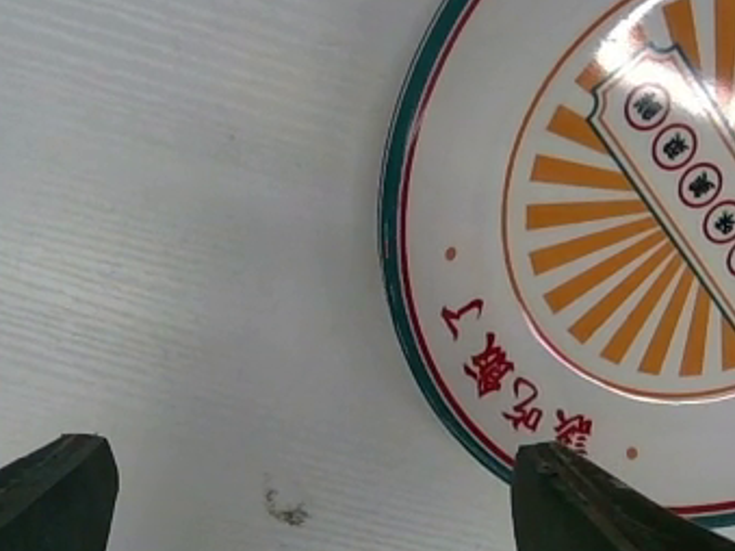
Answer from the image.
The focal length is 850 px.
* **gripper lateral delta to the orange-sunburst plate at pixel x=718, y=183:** 4.2 inches right.
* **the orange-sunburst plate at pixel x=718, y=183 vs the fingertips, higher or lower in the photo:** Higher.
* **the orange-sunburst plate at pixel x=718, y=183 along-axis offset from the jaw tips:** 4.0 inches.
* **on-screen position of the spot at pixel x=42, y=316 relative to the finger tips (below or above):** Above.
